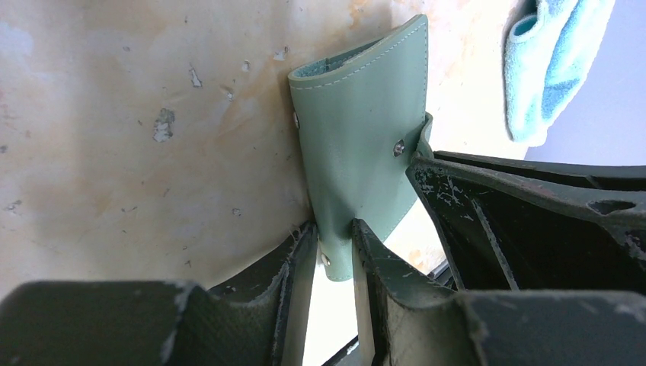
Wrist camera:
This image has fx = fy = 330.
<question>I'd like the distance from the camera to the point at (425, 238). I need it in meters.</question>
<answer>It's 0.291 meters away.</answer>
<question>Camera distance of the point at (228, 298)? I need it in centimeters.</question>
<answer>6.7 centimeters, roughly.</answer>
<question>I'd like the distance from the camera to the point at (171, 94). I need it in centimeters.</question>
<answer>Close to 8.6 centimeters.</answer>
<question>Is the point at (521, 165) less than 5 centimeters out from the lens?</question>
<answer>nope</answer>
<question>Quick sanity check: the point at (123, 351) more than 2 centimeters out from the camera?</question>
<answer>yep</answer>
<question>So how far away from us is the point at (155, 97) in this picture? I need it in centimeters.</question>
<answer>Roughly 8.3 centimeters.</answer>
